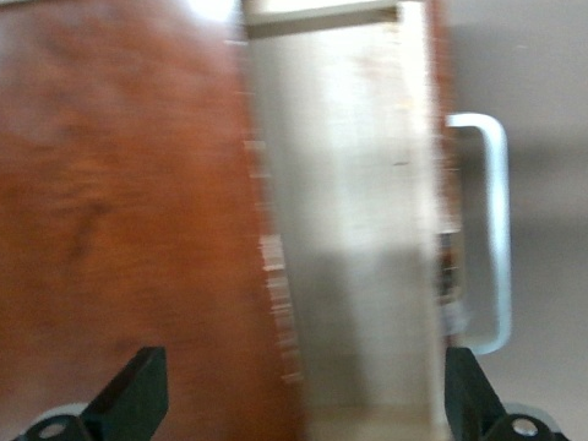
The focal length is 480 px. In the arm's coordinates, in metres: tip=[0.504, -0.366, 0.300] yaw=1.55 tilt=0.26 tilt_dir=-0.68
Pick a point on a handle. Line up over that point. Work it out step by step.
Handle: at (493, 235)
Spot straight below the gripper: (362, 194)
Error right in the picture ≈ 0.112 m
Error up in the picture ≈ -0.079 m
Picture right, in the arm's axes = (cos(yaw), sin(yaw)) = (cos(1.55), sin(1.55)) = (0.021, 1.000)
Picture up, in the arm's axes = (-sin(yaw), cos(yaw)) = (-1.000, 0.021)
Move = error right × picture right + error up × picture up = 0.112 × (0.021, 1.000) + (-0.079) × (-1.000, 0.021) = (0.081, 0.110) m
Goal = tip + move = (0.504, -0.366) + (0.081, 0.110) = (0.585, -0.256) m
Length of the move = √(0.081² + 0.110²) = 0.137 m
Lined up before the move (within 0.02 m)? 0.137 ≥ 0.02, so no
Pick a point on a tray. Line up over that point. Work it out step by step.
Tray: at (352, 211)
Spot straight below the gripper: (362, 194)
Error right in the picture ≈ -0.008 m
Error up in the picture ≈ -0.012 m
Picture right, in the arm's axes = (cos(yaw), sin(yaw)) = (cos(1.55), sin(1.55)) = (0.021, 1.000)
Picture up, in the arm's axes = (-sin(yaw), cos(yaw)) = (-1.000, 0.021)
Move = error right × picture right + error up × picture up = -0.008 × (0.021, 1.000) + (-0.012) × (-1.000, 0.021) = (0.012, -0.008) m
Goal = tip + move = (0.504, -0.366) + (0.012, -0.008) = (0.516, -0.374) m
Length of the move = √(0.012² + (-0.008)²) = 0.014 m
Lined up before the move (within 0.02 m)? 0.014 < 0.02, so yes
